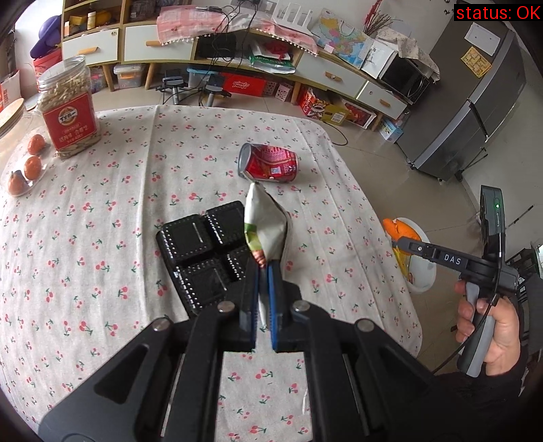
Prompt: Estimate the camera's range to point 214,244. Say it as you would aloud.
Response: two hundred thirteen millimetres

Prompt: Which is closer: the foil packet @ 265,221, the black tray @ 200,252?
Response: the foil packet

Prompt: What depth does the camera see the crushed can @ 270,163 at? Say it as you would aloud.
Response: three hundred five millimetres

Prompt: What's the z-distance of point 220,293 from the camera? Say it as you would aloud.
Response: one hundred eighty-three millimetres

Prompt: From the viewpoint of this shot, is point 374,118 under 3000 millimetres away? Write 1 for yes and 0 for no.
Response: 1

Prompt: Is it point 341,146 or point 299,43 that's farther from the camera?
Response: point 341,146

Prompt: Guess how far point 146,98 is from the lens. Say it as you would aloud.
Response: eight hundred thirty-five millimetres

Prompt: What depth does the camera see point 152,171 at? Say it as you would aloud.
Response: two hundred sixty millimetres

